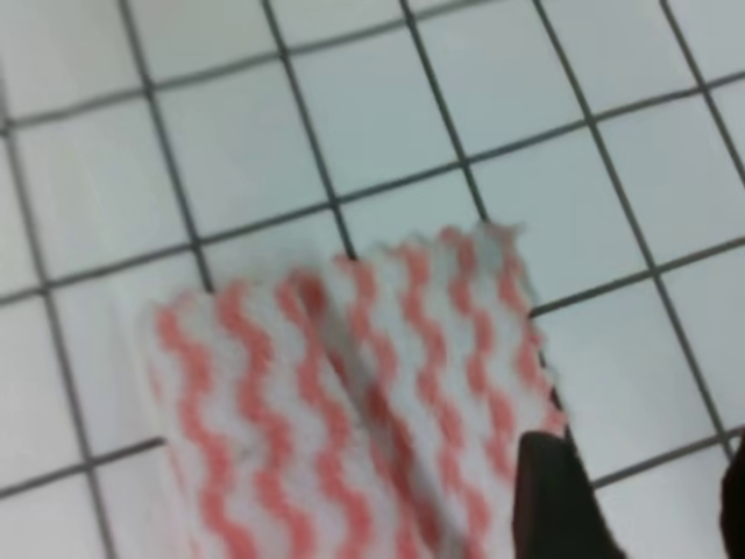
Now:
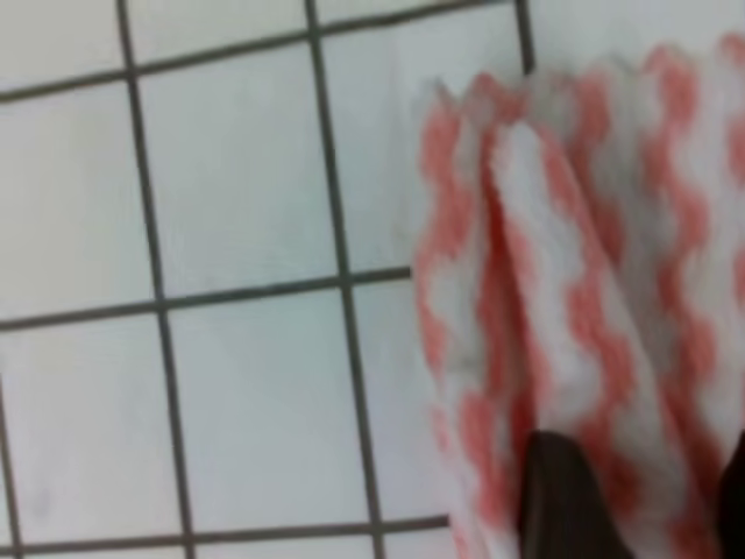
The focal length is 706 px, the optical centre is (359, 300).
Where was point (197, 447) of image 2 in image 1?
out of view
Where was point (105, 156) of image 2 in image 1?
out of view
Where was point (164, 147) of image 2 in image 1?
out of view
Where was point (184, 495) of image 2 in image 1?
out of view
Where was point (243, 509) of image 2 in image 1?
out of view
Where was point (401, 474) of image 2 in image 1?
out of view
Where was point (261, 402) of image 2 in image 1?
out of view
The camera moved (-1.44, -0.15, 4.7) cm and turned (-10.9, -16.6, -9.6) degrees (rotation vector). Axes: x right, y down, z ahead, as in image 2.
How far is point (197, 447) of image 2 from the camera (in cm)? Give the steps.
In image 1: out of view, so can't triangulate
Depth by eye ≈ 16.7 cm
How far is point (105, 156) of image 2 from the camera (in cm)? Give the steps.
In image 1: out of view, so can't triangulate
Depth by eye ≈ 17.0 cm
